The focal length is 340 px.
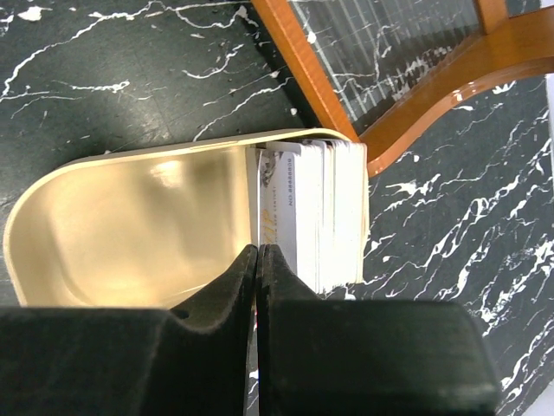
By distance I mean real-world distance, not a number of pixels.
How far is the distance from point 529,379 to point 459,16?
1.668 feet

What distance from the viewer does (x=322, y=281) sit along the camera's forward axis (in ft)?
0.633

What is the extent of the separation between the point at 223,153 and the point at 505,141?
30.0 cm

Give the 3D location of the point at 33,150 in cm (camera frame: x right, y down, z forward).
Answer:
(-12.2, -3.0, 16.9)

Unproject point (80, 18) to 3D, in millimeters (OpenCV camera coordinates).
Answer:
(-97, -95, 165)

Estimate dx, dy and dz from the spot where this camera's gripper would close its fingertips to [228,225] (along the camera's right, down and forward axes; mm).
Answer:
(-24, -7, 73)

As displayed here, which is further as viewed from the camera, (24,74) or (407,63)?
(407,63)

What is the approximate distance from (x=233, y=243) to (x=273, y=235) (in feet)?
0.157

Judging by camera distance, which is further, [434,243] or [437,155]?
[434,243]

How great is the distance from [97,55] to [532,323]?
574 mm

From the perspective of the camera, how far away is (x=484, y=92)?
1.024 feet

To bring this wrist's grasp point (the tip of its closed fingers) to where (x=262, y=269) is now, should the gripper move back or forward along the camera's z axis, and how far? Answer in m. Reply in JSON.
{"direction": "back", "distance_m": 0.042}

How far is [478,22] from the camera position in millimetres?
273

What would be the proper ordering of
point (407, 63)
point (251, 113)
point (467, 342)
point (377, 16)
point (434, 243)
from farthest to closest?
1. point (434, 243)
2. point (407, 63)
3. point (377, 16)
4. point (251, 113)
5. point (467, 342)

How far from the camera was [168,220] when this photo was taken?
0.668ft

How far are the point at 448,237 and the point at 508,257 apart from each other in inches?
4.73

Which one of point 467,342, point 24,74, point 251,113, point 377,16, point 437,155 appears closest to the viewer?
point 467,342

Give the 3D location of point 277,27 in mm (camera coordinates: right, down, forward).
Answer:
(0, -101, 186)

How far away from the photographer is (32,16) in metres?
0.157

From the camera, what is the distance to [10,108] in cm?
16.1

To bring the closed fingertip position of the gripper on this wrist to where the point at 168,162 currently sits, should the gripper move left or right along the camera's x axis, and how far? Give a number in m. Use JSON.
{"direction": "left", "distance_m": 0.055}

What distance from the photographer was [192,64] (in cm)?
19.3

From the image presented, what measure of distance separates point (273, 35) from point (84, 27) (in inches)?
3.80

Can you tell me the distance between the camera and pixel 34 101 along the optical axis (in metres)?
0.165

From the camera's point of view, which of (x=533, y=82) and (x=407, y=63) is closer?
(x=407, y=63)

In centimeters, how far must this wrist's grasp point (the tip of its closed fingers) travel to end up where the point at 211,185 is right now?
7.7

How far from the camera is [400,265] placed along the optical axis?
311mm
